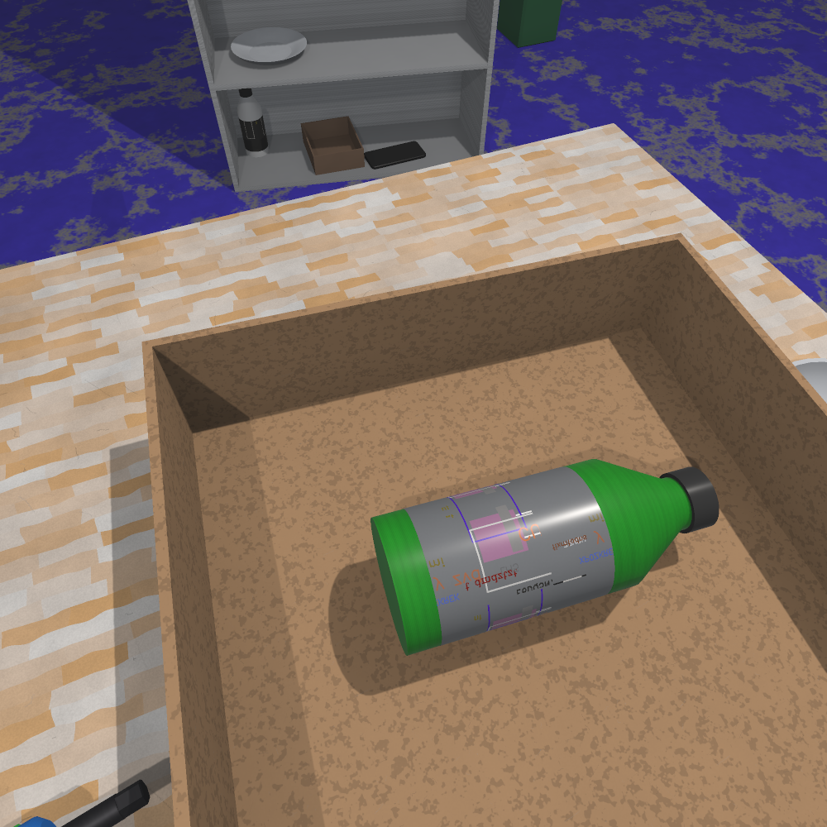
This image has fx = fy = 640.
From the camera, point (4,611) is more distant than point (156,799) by 2 inches.
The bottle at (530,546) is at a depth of 10 inches.
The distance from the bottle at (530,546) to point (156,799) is 7 inches.
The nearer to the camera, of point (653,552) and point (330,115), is point (653,552).
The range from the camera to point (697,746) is 11 inches.
